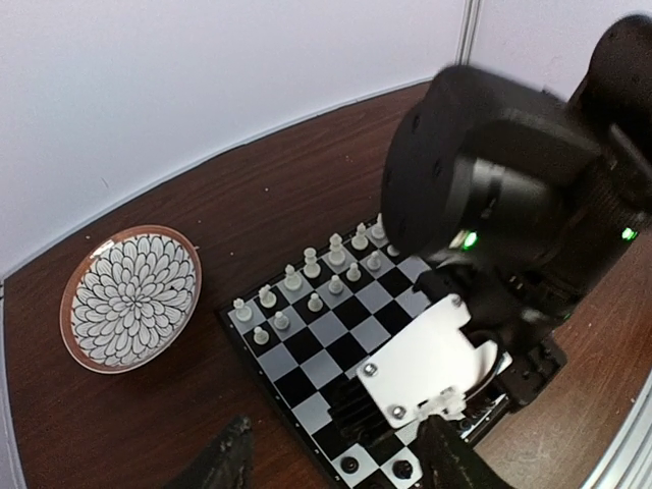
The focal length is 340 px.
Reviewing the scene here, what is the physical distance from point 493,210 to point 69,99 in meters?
0.55

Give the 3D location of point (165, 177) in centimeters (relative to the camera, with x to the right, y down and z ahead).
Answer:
(-29.9, -13.5, 54.6)

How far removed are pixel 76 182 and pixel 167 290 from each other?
279 millimetres

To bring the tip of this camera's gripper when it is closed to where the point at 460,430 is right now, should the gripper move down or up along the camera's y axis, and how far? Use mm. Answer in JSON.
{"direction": "down", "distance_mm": 116}

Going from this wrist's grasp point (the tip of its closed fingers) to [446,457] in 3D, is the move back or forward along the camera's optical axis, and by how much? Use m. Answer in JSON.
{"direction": "back", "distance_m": 0.024}

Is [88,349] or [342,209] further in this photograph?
[342,209]

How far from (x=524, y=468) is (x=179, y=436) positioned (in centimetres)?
35.7

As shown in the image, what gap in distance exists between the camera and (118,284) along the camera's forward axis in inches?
15.65

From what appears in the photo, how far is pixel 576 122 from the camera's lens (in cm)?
9.8

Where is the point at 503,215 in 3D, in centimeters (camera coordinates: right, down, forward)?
(5.3, -1.2, 10.0)

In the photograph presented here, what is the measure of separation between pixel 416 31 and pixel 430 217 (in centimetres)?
74.7

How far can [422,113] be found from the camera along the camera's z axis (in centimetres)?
11.2

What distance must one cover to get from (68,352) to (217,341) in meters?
0.22

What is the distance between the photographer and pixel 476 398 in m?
0.18

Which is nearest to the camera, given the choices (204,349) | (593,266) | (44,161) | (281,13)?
(593,266)

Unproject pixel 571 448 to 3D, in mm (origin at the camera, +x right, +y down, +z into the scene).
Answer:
(258, 212, 273)

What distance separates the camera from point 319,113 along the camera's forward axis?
2.100ft

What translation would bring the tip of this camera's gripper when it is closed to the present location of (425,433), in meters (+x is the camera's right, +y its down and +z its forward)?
(0.025, -0.001, -0.005)

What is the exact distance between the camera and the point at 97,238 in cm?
45.7

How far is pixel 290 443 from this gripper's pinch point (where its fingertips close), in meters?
0.25

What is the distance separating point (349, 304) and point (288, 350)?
0.274ft

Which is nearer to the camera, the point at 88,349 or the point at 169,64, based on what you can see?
the point at 88,349

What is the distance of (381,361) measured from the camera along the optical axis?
0.535ft

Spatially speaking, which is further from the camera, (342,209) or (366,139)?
(366,139)

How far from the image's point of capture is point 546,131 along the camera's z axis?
83 millimetres

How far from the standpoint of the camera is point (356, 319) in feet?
1.19

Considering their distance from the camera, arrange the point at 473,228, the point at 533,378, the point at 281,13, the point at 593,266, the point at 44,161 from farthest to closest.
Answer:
the point at 281,13 → the point at 44,161 → the point at 533,378 → the point at 593,266 → the point at 473,228
